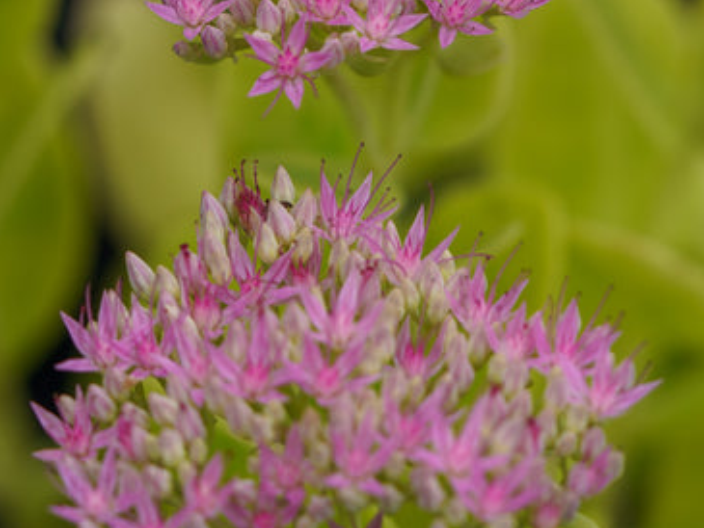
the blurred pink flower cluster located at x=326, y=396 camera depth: 11 in.
